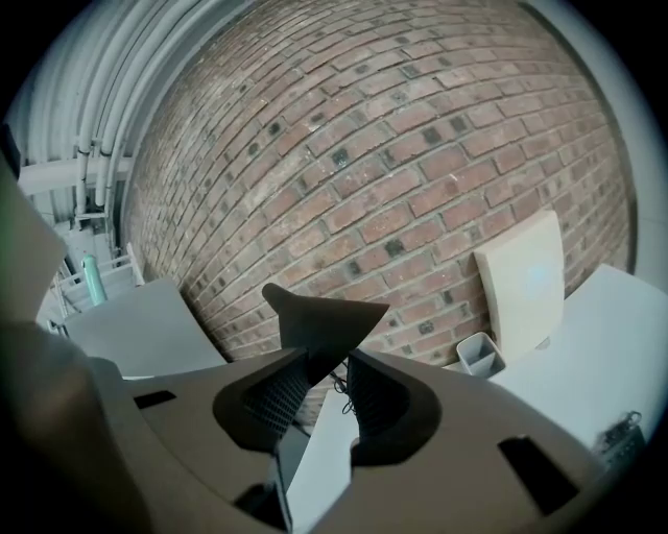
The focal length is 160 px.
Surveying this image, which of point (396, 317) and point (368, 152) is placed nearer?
point (368, 152)

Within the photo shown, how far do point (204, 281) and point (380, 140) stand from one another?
748 mm

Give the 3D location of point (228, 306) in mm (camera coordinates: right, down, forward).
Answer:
(-399, 138, 539)

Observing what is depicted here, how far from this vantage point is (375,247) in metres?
0.347

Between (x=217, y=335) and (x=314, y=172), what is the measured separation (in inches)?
31.51

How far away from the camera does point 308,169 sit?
327 millimetres

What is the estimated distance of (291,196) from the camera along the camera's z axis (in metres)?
0.357

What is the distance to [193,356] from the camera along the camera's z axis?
46.6cm

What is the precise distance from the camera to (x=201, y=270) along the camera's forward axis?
1.723 ft

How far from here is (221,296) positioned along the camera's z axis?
0.533 meters

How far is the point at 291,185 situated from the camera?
0.348m

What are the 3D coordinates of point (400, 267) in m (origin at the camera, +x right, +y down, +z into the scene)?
(0.157, -0.006, 0.345)

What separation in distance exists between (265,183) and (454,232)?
46.6 centimetres

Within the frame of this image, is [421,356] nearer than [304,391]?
No

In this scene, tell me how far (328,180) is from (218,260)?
17.59 inches

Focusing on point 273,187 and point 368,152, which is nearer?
point 368,152

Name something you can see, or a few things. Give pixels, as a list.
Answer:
- small white container (480, 354)
- board (528, 282)

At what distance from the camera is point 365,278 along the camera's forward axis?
37.6 cm
